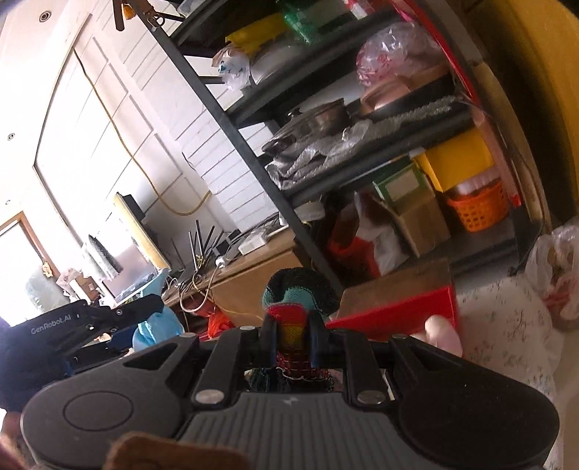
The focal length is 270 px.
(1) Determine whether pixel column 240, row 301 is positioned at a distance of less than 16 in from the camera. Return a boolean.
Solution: false
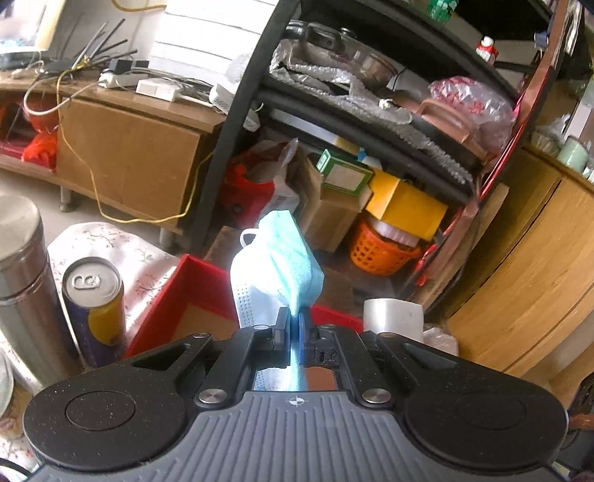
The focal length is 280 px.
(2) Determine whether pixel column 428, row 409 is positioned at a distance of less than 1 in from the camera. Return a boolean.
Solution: false
